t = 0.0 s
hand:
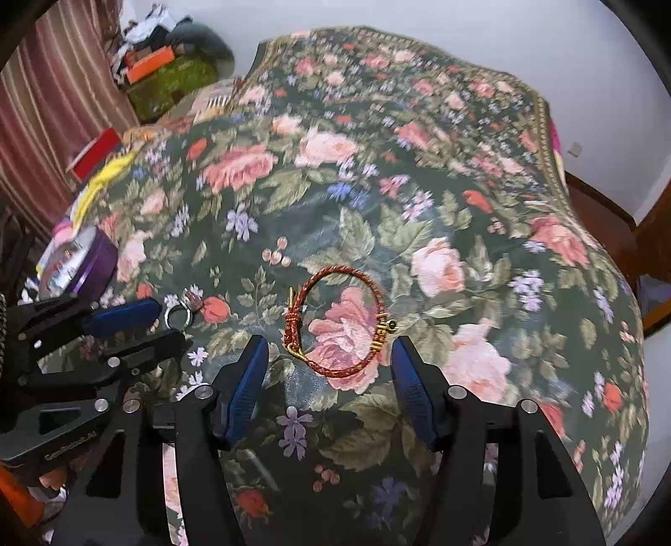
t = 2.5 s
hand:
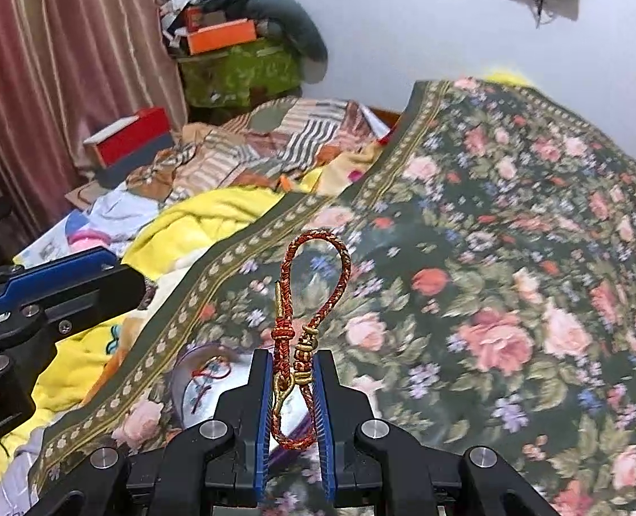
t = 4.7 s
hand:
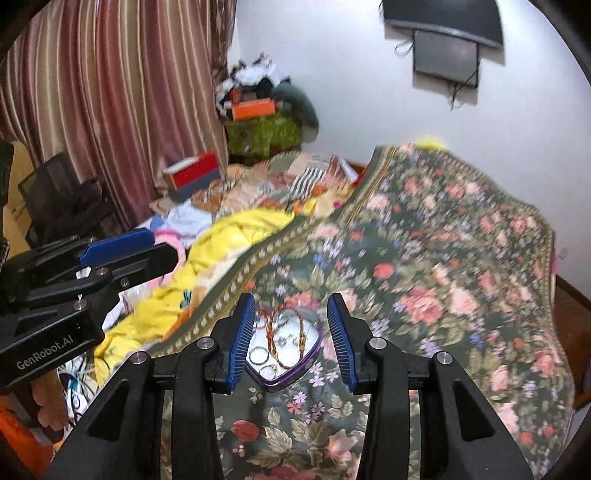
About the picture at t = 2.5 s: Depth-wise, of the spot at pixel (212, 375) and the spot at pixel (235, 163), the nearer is the spot at pixel (212, 375).
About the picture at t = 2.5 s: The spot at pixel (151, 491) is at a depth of 56 millimeters.
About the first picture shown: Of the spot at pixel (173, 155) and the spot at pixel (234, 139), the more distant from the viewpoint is the spot at pixel (173, 155).
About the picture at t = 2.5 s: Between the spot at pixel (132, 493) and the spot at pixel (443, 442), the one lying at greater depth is the spot at pixel (443, 442).
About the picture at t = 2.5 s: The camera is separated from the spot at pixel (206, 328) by 286 millimeters.
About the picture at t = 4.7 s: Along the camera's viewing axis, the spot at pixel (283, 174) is 1048 millimeters out.
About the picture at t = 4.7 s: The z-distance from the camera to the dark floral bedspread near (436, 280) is 279 millimeters.
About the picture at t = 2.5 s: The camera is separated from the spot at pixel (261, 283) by 307 millimeters.
